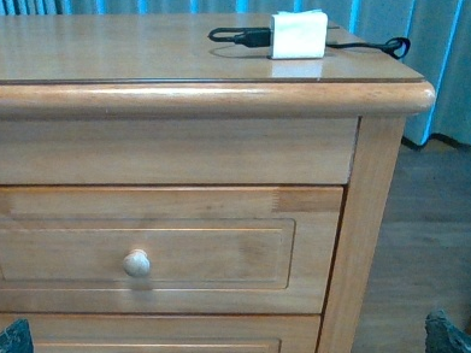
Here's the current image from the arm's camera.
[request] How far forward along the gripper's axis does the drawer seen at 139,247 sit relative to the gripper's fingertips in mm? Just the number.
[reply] 303
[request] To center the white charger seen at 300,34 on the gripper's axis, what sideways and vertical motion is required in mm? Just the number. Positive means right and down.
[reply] (95, -4)
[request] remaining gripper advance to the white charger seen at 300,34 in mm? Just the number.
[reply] 370
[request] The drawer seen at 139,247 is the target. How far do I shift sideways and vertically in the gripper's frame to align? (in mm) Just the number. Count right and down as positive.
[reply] (-49, 175)
